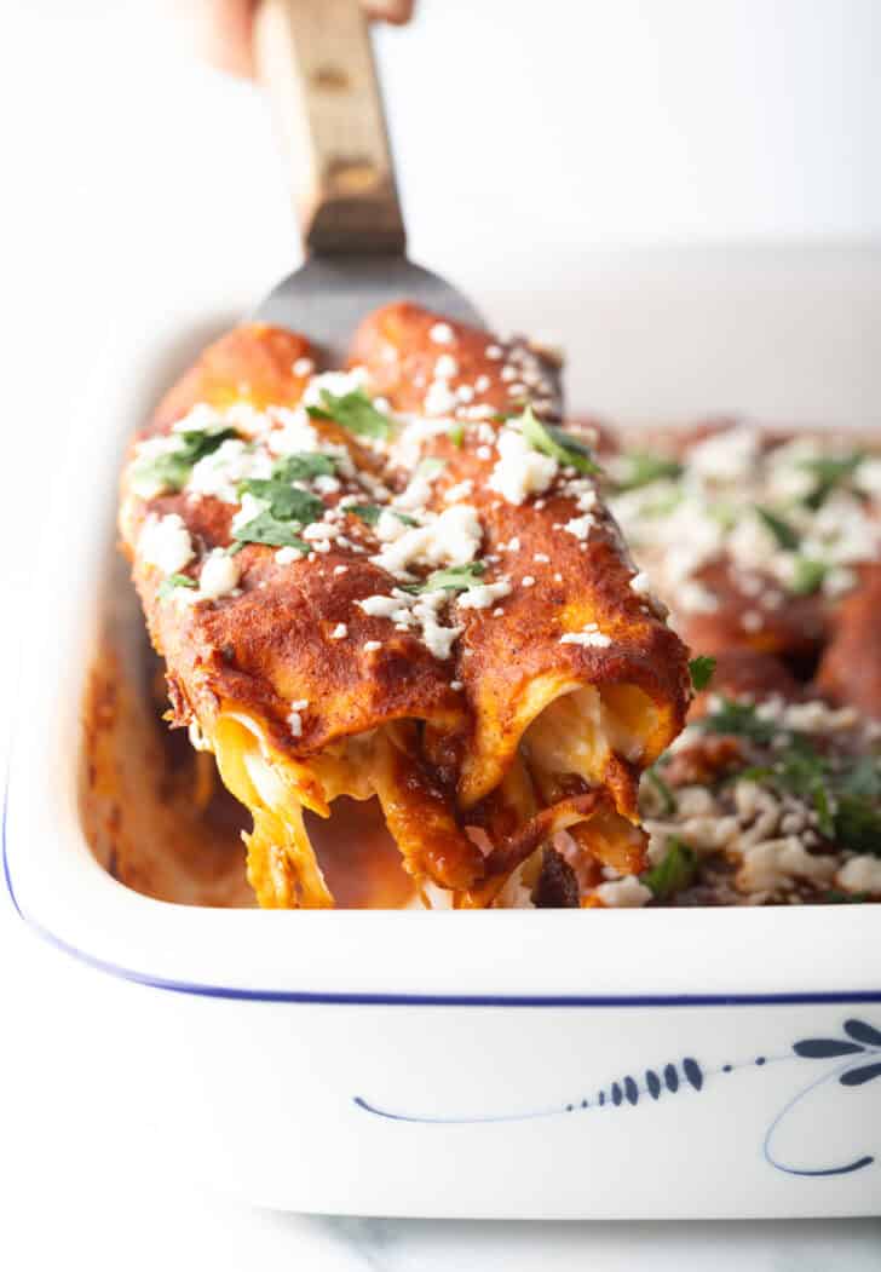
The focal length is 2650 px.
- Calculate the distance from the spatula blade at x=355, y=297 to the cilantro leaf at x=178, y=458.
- Approx. 10.8 centimetres
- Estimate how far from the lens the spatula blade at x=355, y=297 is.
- Approx. 74.2 centimetres
